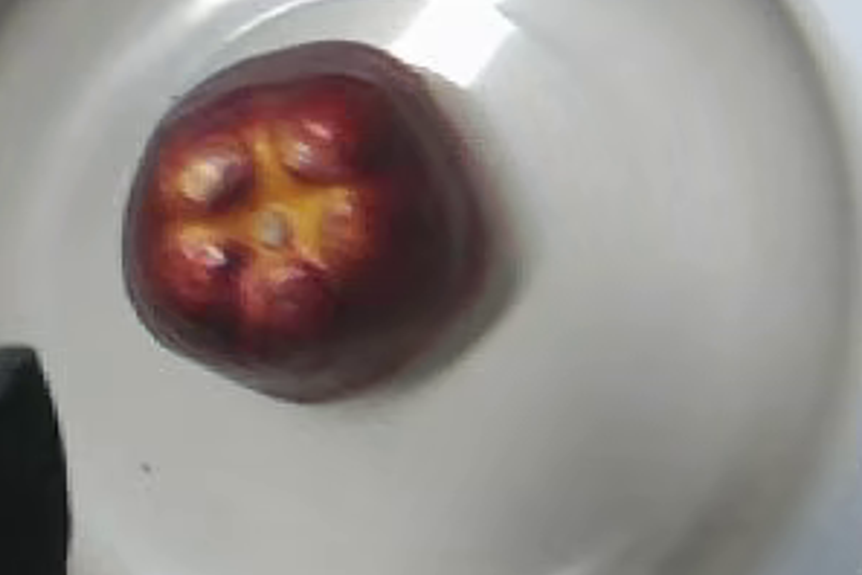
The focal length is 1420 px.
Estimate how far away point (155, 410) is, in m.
0.317
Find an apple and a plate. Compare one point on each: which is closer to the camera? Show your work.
Apple: pixel (306, 239), depth ≈ 27.5 cm
Plate: pixel (442, 559), depth ≈ 30.5 cm
Depths: 27.5 < 30.5
Answer: apple
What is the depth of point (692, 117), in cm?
30.6
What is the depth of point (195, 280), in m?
0.276
